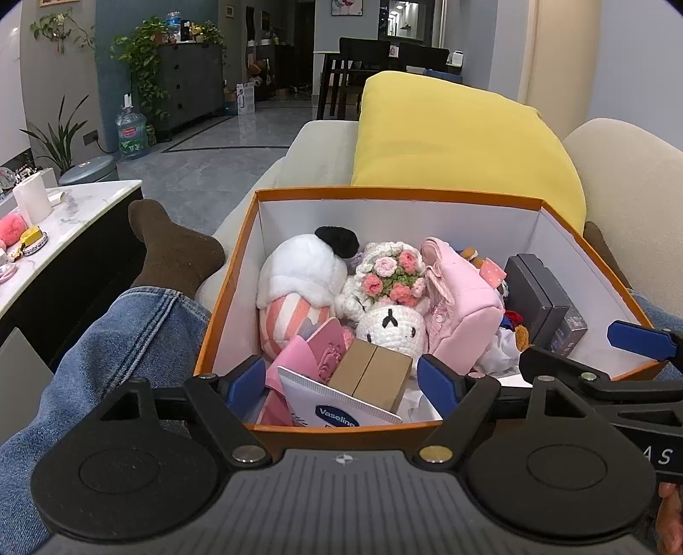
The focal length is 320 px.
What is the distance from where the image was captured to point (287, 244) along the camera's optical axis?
267 millimetres

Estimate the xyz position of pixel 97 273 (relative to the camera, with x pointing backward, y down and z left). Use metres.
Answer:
(-0.521, -0.039, 0.516)

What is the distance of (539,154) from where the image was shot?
0.44 metres

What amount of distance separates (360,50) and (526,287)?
9.108 ft

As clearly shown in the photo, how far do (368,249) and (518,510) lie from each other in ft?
0.86

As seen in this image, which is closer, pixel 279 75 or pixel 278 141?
pixel 278 141

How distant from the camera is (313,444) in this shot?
4.41 inches

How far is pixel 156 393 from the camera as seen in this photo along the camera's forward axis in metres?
0.08

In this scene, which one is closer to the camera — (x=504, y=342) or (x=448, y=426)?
(x=448, y=426)

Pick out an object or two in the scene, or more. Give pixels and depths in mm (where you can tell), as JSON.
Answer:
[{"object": "crocheted bunny", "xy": [390, 324], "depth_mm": 233}, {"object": "orange box", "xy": [221, 299]}]

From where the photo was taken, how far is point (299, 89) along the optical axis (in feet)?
12.62

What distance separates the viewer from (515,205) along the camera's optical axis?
0.28 metres

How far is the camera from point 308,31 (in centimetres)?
336.7

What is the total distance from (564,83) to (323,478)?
7.377 feet

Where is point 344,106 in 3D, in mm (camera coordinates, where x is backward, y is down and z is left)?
(-2706, -1764, 10)

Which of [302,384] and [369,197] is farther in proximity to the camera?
[369,197]

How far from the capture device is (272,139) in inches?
91.74

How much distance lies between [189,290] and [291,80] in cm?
463.2
